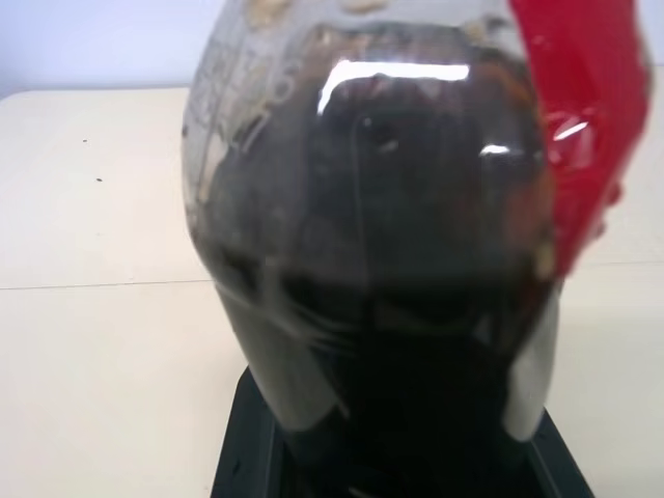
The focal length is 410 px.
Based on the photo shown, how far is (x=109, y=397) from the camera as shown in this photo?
14.1 centimetres

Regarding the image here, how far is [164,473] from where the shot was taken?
0.394 feet

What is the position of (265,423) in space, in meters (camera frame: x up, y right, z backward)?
(-0.030, -0.011, -0.069)

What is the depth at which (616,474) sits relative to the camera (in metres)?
0.119

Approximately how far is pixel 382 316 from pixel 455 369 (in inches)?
1.50

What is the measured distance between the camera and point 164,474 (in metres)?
0.120

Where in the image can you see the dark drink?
[385, 259]

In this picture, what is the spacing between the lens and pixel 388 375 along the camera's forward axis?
0.070 meters

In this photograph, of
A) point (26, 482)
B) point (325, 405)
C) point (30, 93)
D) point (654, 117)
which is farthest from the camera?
point (30, 93)

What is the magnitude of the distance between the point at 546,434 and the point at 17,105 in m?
0.528

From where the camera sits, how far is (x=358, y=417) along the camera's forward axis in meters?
0.066

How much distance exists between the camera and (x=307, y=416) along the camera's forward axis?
0.066 m

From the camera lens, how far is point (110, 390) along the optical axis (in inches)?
5.65

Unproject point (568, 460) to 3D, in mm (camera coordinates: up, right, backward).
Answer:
(-40, 46, -78)

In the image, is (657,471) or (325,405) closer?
(325,405)

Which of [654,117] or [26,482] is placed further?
[654,117]

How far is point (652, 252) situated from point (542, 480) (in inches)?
7.67

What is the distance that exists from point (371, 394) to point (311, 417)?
0.035 ft
